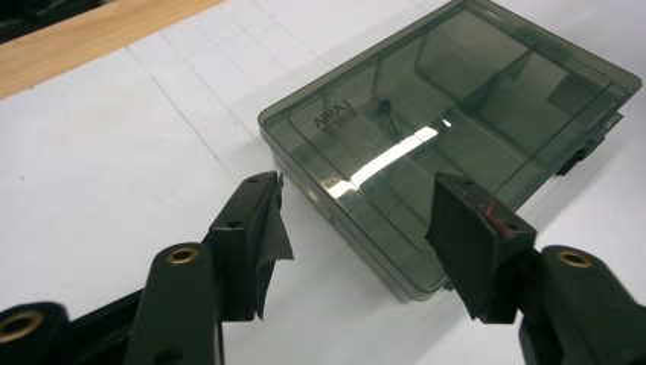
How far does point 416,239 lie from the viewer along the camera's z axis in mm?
155

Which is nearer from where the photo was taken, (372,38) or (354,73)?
(354,73)

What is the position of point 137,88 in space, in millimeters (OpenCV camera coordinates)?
(-149, -75, 263)

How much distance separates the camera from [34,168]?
22.7 cm

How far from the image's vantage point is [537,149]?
0.580ft

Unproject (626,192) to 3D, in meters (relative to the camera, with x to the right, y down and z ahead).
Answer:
(0.205, 0.006, 0.222)

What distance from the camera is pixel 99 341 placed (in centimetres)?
6.0

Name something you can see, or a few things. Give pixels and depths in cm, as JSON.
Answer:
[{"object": "box", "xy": [448, 114], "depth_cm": 20.3}]

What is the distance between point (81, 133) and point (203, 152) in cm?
9.5

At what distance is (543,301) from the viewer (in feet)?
0.208

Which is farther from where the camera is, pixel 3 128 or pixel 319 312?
pixel 3 128

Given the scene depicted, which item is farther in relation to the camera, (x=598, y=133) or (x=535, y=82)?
(x=535, y=82)

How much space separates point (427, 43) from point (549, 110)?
0.092m

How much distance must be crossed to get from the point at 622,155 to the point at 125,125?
36.4cm

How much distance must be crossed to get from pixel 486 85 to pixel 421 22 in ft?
0.220

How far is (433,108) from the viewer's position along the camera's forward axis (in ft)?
0.671

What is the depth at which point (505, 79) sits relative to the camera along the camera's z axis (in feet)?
0.712

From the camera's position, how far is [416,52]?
0.766ft
